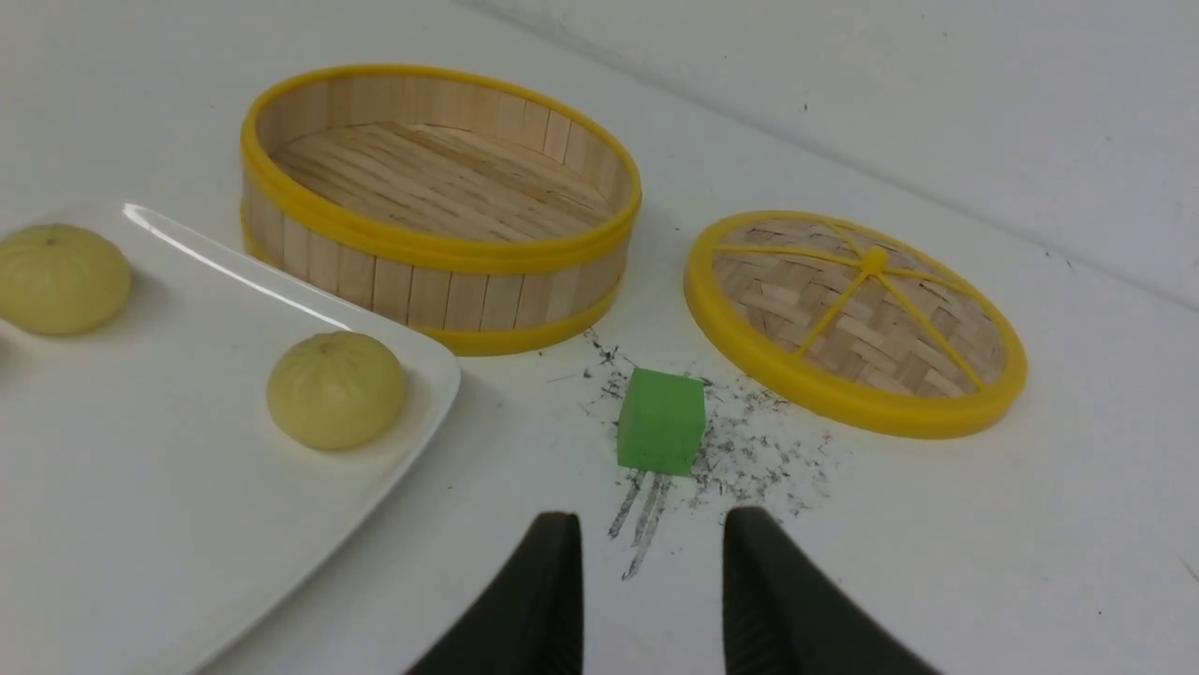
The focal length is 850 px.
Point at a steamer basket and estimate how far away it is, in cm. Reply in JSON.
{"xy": [443, 193], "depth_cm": 51.6}
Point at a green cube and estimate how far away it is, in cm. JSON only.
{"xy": [663, 420], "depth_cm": 38.6}
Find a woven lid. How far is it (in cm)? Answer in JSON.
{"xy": [851, 324], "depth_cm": 49.5}
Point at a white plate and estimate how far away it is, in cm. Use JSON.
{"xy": [176, 514], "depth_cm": 32.4}
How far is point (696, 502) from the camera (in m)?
0.39
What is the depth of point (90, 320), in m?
0.38
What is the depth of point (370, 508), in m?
0.34
